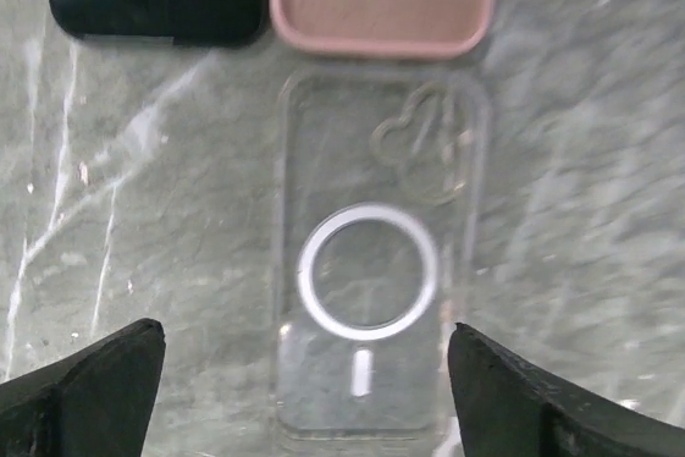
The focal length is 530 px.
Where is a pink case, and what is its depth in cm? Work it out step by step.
Pixel: (381, 9)
Edge pixels: (271, 15), (492, 15)
Size in pixels = 492 − 271 = 221 px
True size ≈ 7.6 cm
Distance = focal length × true size ÷ size in pixels = 530 × 7.6 ÷ 221 = 18.2 cm
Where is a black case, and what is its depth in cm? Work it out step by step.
Pixel: (158, 3)
Edge pixels: (50, 9), (265, 9)
Size in pixels = 265 − 50 = 215 px
True size ≈ 7.1 cm
Distance = focal length × true size ÷ size in pixels = 530 × 7.1 ÷ 215 = 17.5 cm
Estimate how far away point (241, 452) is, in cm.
22.4
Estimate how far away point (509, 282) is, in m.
0.216
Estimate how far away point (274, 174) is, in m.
0.197
